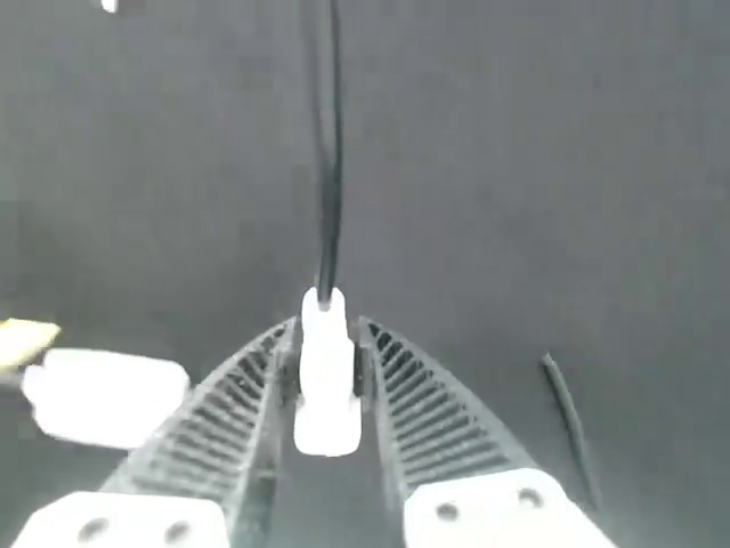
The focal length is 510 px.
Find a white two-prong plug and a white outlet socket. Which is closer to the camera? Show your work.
White two-prong plug: pixel (329, 389), depth ≈ 12.4 cm
White outlet socket: pixel (104, 395), depth ≈ 19.7 cm
Compare the depths: 12.4 < 19.7
Closer to the camera: white two-prong plug
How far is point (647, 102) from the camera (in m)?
0.232
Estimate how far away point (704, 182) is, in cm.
23.1
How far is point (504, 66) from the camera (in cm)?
22.8
